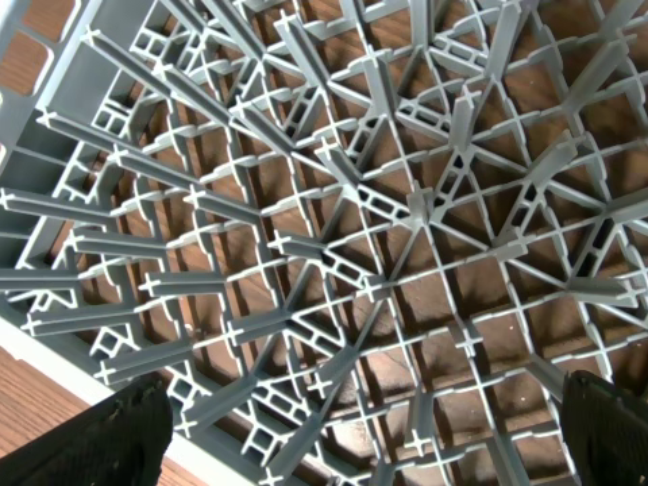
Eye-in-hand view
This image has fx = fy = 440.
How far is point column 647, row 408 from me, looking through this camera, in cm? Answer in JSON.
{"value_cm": 6.7}

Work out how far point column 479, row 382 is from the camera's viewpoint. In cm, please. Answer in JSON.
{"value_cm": 27.8}

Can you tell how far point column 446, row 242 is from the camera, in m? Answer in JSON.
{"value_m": 0.293}

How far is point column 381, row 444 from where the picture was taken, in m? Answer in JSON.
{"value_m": 0.294}

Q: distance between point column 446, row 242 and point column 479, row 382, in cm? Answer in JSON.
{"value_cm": 9.5}

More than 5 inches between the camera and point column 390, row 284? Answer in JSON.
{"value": true}

